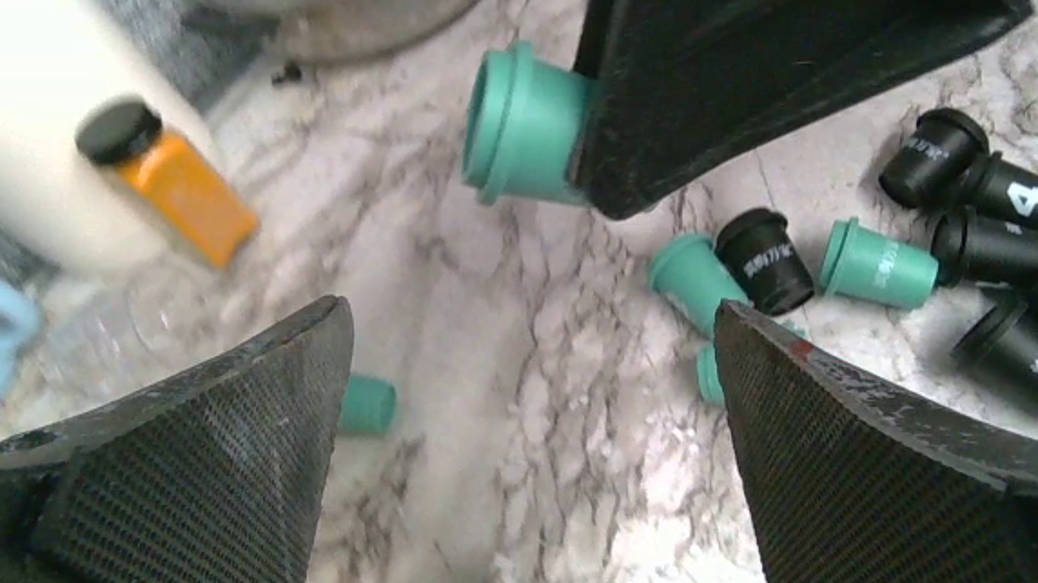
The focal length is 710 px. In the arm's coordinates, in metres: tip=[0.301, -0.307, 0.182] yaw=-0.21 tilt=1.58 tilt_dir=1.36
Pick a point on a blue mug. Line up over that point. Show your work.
Blue mug: at (0, 320)
Spot straight below the gripper: (646, 545)
Offset right in the image ≈ -0.366 m
Offset up in the image ≈ 0.144 m
Image right, in the arm's axes = (cos(yaw), sin(yaw)) = (cos(-0.21), sin(-0.21)) = (0.978, -0.208)
Image up, in the arm's axes = (-sin(yaw), cos(yaw)) = (0.208, 0.978)
Move = offset right · image right + offset up · image up = -0.366 · (0.978, -0.208) + 0.144 · (0.208, 0.978) = (-0.328, 0.217) m
Target = tip + move = (0.301, -0.307) + (-0.328, 0.217) = (-0.027, -0.090) m
Distance to move = √((-0.328)² + 0.217²) = 0.393 m
Already lined up (within 0.02 m)? 0.393 ≥ 0.02, so no
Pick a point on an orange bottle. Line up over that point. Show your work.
Orange bottle: at (126, 138)
Spot straight below the gripper: (646, 545)
Offset right in the image ≈ -0.242 m
Offset up in the image ≈ 0.194 m
Image right, in the arm's axes = (cos(yaw), sin(yaw)) = (cos(-0.21), sin(-0.21)) = (0.978, -0.208)
Image up, in the arm's axes = (-sin(yaw), cos(yaw)) = (0.208, 0.978)
Move = offset right · image right + offset up · image up = -0.242 · (0.978, -0.208) + 0.194 · (0.208, 0.978) = (-0.196, 0.240) m
Target = tip + move = (0.301, -0.307) + (-0.196, 0.240) = (0.105, -0.067) m
Distance to move = √((-0.196)² + 0.240²) = 0.310 m
Already lined up (within 0.02 m)? 0.310 ≥ 0.02, so no
